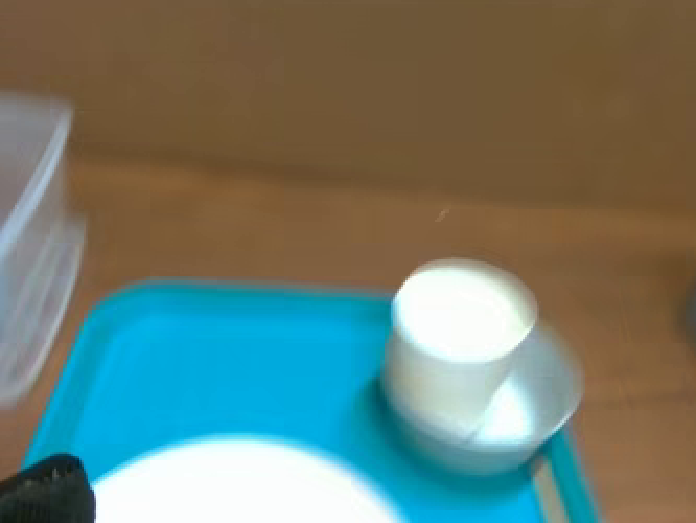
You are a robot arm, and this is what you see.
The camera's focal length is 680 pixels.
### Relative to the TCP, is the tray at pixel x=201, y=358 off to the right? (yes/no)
no

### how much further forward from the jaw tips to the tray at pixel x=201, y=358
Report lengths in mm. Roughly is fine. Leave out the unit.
294

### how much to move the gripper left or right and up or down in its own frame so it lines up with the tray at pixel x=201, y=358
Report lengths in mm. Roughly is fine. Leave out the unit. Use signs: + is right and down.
[-142, 183]

